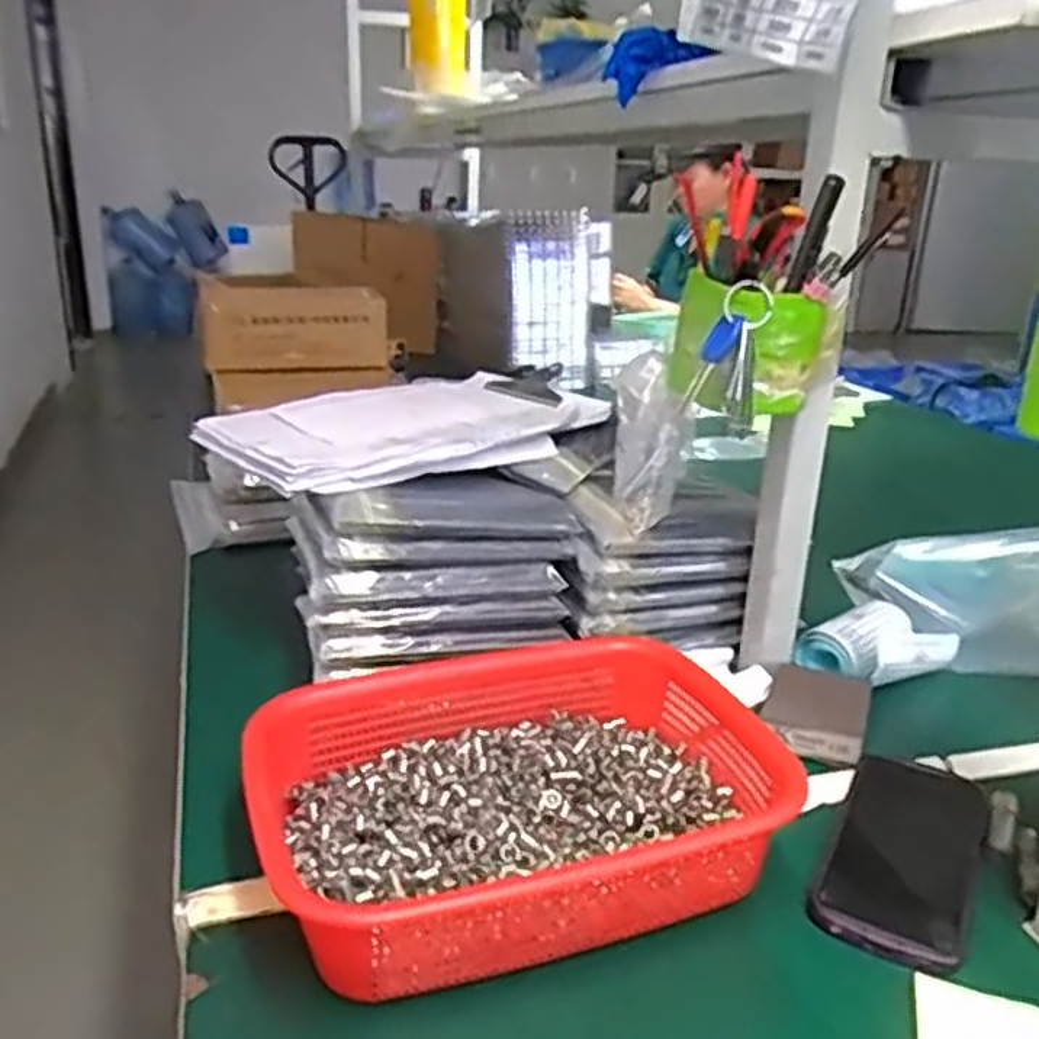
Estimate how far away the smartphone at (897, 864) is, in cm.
54.7
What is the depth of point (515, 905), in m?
0.50
